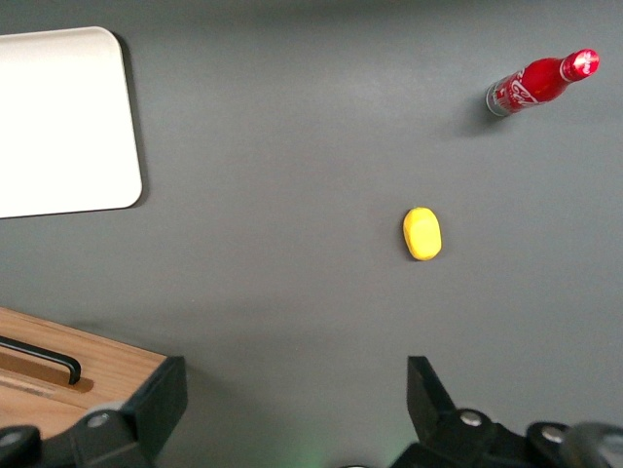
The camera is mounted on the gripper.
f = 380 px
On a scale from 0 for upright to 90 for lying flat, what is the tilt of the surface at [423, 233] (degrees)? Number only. 88
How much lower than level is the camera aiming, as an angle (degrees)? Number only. 81
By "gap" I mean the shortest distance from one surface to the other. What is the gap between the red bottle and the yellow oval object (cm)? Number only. 16
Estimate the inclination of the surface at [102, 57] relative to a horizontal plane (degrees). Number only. 1
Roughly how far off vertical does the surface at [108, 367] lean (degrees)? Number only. 0
